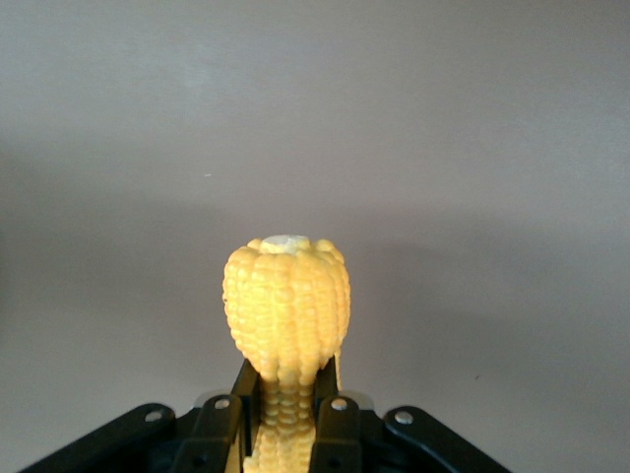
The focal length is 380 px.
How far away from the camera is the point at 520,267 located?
0.295 metres

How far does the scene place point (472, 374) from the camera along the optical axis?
1.050 feet

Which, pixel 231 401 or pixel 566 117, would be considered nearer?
pixel 231 401

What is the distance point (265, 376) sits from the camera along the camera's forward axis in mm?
142

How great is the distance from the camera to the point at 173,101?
0.943 ft

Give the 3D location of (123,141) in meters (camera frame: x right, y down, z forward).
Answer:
(-0.153, -0.076, 0.298)

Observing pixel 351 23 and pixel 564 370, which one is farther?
pixel 564 370

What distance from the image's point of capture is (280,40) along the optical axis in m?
0.271

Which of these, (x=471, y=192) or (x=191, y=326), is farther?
(x=191, y=326)

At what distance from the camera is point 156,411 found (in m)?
0.112

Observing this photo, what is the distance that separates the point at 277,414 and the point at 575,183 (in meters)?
0.267

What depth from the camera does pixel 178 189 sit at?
0.303 meters

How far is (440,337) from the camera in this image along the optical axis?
314mm

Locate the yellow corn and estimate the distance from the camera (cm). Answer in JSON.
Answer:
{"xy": [286, 301], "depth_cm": 13.6}

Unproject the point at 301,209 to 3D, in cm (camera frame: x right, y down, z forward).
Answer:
(-1.2, -2.2, 29.9)

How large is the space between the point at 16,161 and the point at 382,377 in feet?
1.162

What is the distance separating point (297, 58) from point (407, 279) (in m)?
0.186

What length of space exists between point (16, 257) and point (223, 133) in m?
0.219
